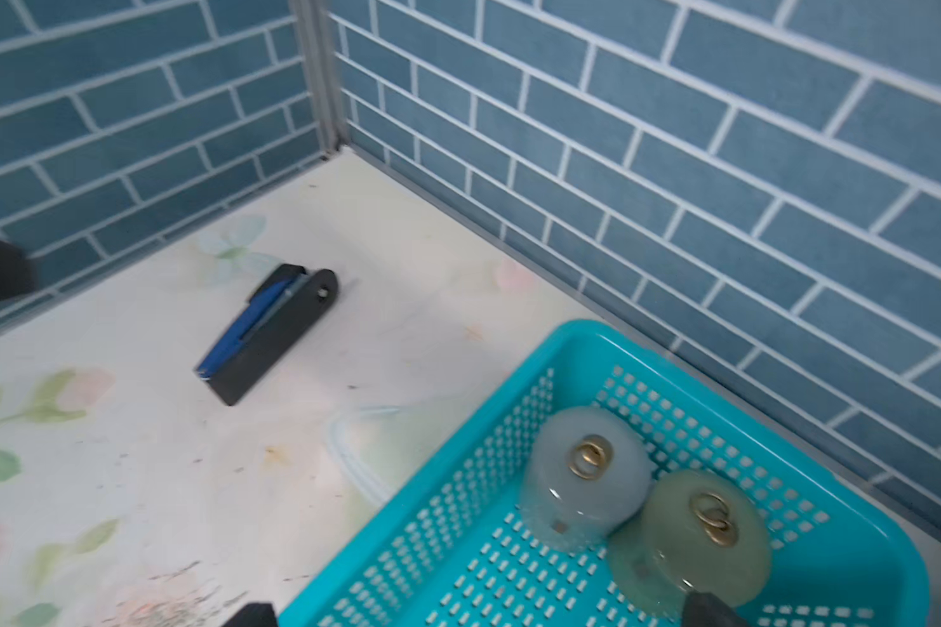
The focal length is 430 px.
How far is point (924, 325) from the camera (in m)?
0.322
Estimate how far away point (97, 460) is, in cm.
36.6
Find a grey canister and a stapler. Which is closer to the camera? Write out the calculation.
Grey canister: at (584, 478), depth ≈ 28.7 cm
Stapler: at (268, 332), depth ≈ 41.1 cm
Compare the depths: 28.7 < 41.1
Closer to the camera: grey canister
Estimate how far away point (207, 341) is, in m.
0.441
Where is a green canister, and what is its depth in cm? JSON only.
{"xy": [703, 536], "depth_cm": 27.4}
